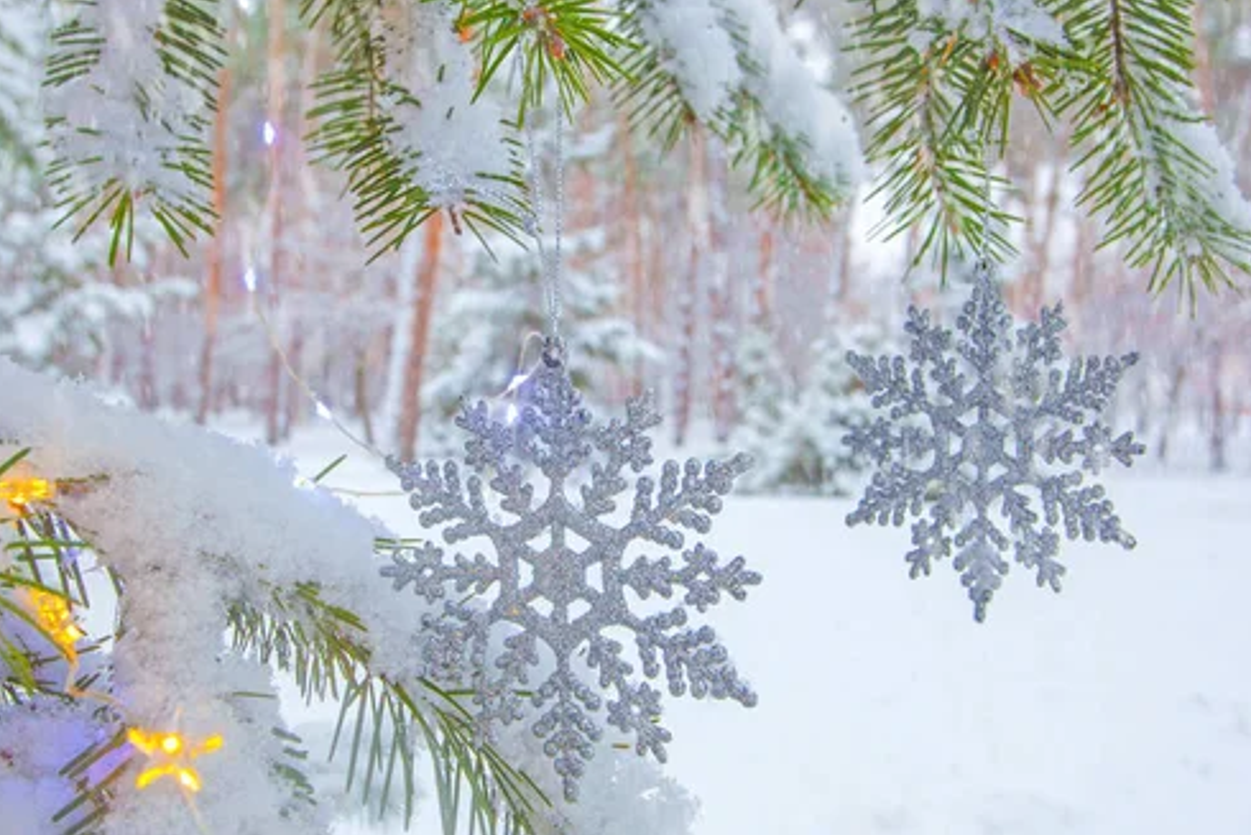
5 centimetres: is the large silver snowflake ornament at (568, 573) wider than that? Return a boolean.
True
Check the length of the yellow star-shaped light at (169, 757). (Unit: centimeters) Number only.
2.3
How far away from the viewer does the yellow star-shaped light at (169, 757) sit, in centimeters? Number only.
32.6
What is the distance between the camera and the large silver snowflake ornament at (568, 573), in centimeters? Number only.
34.3
